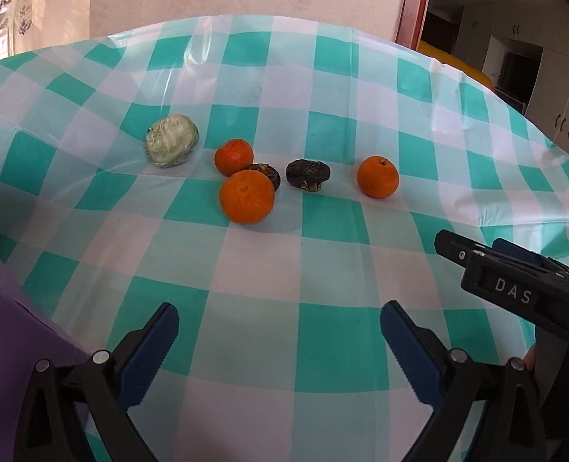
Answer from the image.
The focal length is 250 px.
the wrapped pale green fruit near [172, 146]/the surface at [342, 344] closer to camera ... The surface at [342, 344]
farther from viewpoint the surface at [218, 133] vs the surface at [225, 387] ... The surface at [218, 133]
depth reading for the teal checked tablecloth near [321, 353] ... 5 in
